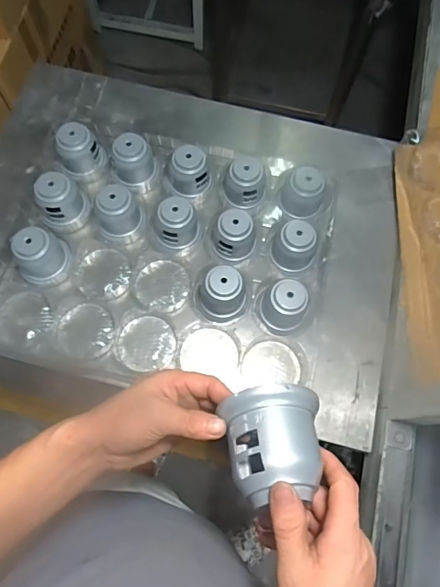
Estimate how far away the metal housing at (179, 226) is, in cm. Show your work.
Edges: (176, 195), (175, 250)
Physical size ≈ 9.6 cm
Apparent size = √((176 − 175)² + (250 − 195)²) = 55 px
Focal length ≈ 430 px
Depth = focal length × physical size / apparent size = 430 × 9.6 / 55 = 75.1 cm
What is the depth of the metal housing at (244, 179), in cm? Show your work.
Edges: (244, 156), (244, 208)
Physical size ≈ 9.5 cm
Apparent size = 208 − 156 = 52 px
Depth = focal length × physical size / apparent size = 430 × 9.5 / 52 = 78.6 cm
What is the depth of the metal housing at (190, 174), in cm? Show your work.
Edges: (188, 144), (188, 197)
Physical size ≈ 9.6 cm
Apparent size = 197 − 144 = 53 px
Depth = focal length × physical size / apparent size = 430 × 9.6 / 53 = 77.9 cm
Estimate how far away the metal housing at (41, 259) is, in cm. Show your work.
Edges: (13, 255), (71, 255)
Physical size ≈ 10.0 cm
Apparent size = 71 − 13 = 58 px
Depth = focal length × physical size / apparent size = 430 × 10.0 / 58 = 74.1 cm
